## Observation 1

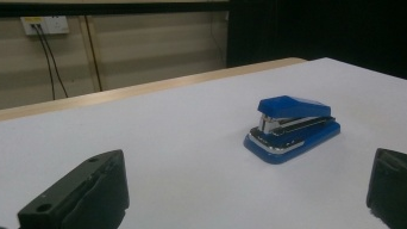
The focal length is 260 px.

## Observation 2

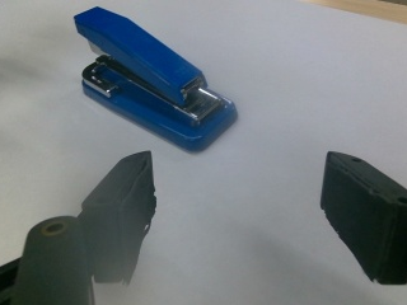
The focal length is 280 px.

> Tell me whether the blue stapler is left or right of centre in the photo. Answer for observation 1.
right
